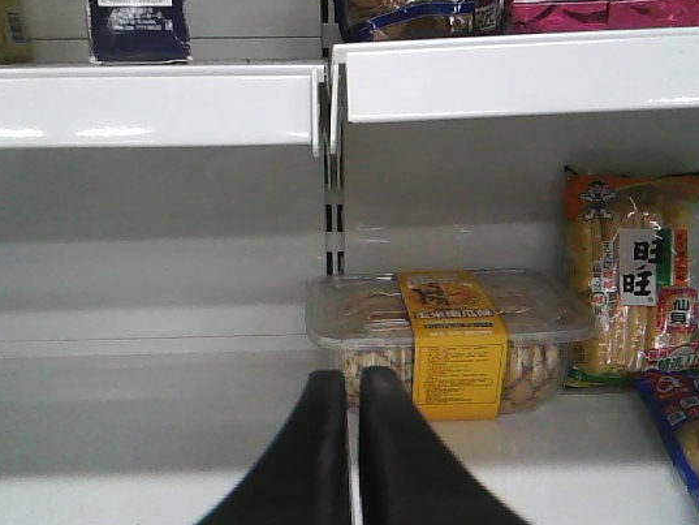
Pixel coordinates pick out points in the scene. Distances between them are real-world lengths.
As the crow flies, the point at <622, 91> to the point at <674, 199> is 39.7 cm.
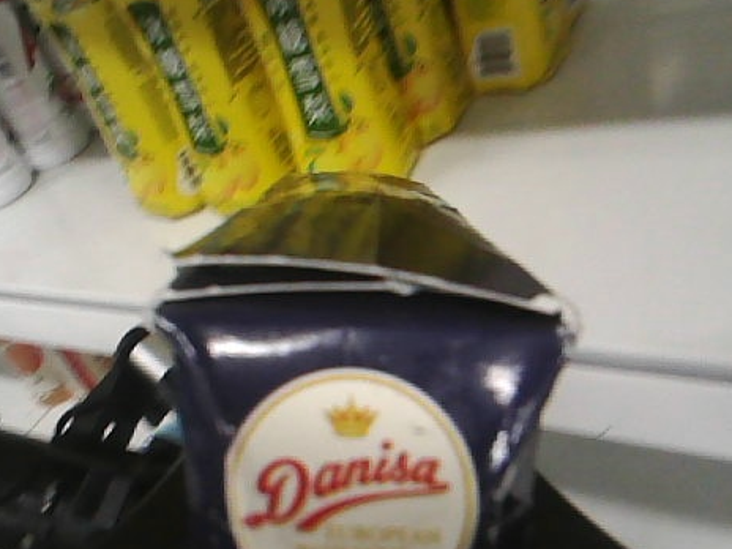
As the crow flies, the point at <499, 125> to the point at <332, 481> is 42.3 cm.
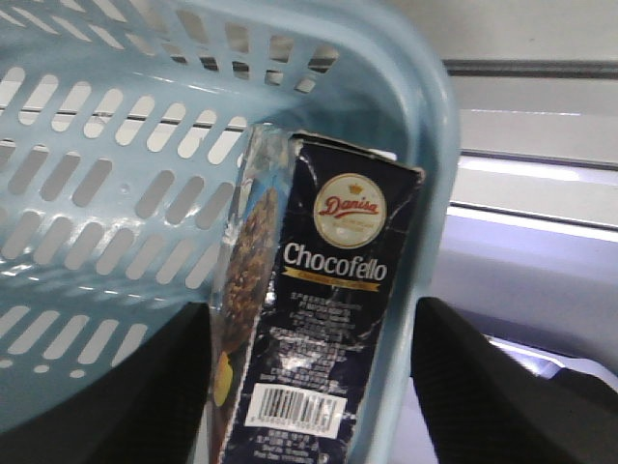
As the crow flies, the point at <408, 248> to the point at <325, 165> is 4.2 cm.
